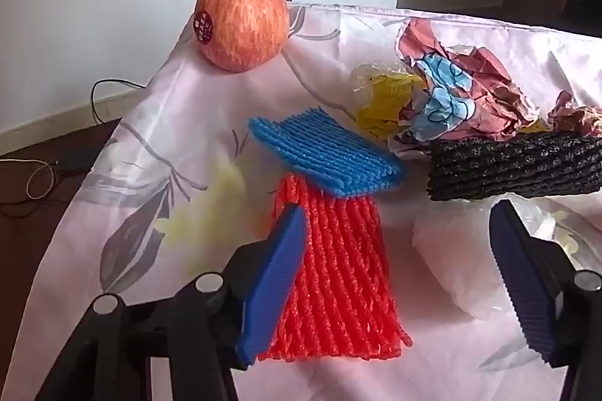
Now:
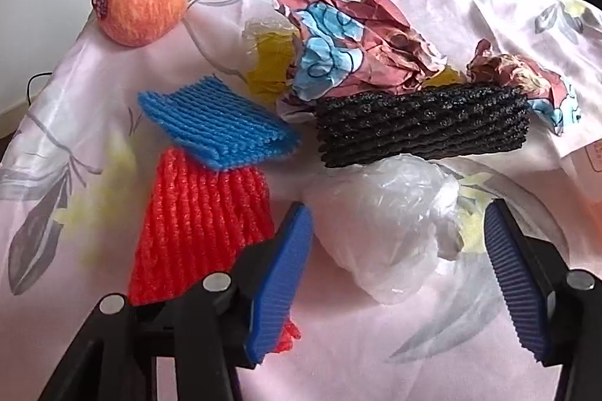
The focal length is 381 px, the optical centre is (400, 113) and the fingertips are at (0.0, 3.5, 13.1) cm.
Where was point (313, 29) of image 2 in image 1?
[433, 79]
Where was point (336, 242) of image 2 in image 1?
[445, 267]
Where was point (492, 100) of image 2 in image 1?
[580, 150]
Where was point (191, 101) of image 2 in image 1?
[303, 131]
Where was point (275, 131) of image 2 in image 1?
[390, 166]
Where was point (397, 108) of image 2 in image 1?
[502, 153]
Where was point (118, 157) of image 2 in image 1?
[225, 176]
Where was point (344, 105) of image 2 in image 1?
[457, 148]
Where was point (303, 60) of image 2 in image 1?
[426, 107]
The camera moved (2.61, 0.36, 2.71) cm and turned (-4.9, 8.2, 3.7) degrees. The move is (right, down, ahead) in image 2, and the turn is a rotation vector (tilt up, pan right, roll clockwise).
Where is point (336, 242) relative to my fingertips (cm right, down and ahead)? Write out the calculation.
Match in image 1: (445, 267)
Lens distortion: too large to triangulate
Depth by eye ≈ 13.9 cm
Right of the camera ≈ -2.5 cm
Down from the camera ≈ 5.0 cm
Offset = (right, down, depth) - fingertips = (-2.5, 5.0, 13.9) - (0.0, 3.5, 13.1) = (-2.5, 1.5, 0.8) cm
Between the fingers? maybe
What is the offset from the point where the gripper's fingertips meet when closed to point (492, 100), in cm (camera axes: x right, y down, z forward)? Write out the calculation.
Match in image 1: (580, 150)
Lens distortion: too large to triangulate
Depth by eye ≈ 16.9 cm
Right of the camera = (x - centre x) × depth / focal length = (492 - 400) × 16.9 / 381 = 4.1 cm
Down from the camera = (y - centre y) × depth / focal length = (100 - 113) × 16.9 / 381 = -0.6 cm
Offset = (right, down, depth) - fingertips = (4.1, -0.6, 16.9) - (0.0, 3.5, 13.1) = (4.1, -4.1, 3.8) cm
Between the fingers? no
